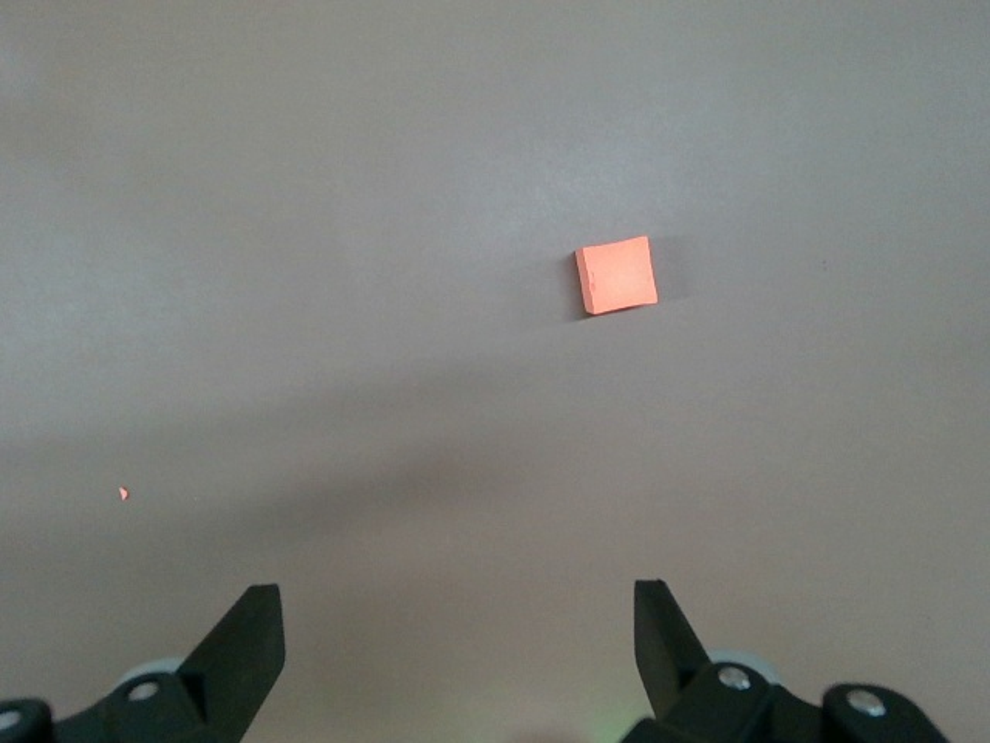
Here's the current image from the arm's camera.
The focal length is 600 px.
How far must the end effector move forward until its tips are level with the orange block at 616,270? Approx. 16.2 inches
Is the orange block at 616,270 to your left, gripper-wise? No
